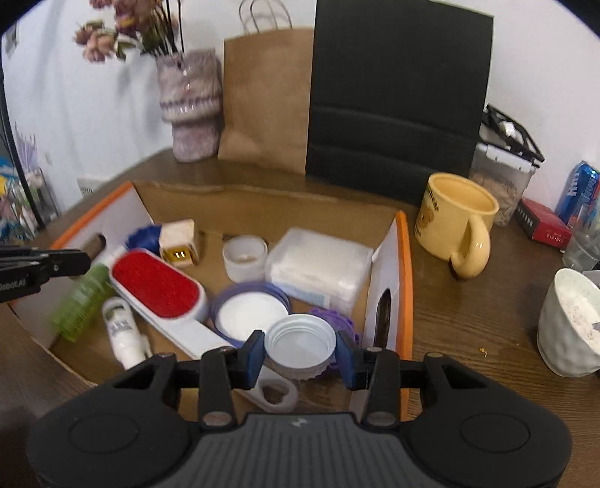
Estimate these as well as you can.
Q1. does the camera sit more than 10 cm from the white bottle at pixel column 124, row 334
A1. Yes.

Q2. does the camera sit more than 40 cm from the yellow mug at pixel column 458, row 222
A2. No.

Q3. does the camera sit more than 9 cm from the lint brush at pixel column 158, row 285
A3. Yes.

Q4. does the camera sit more than 10 cm from the surface at column 289, row 387
A4. Yes.

Q5. does the camera sit more than 9 cm from the purple-rimmed lid at pixel column 248, row 314
A5. Yes.

Q6. does the camera sit more than 6.2 cm from the white jar lid at pixel column 300, row 342
A6. Yes.

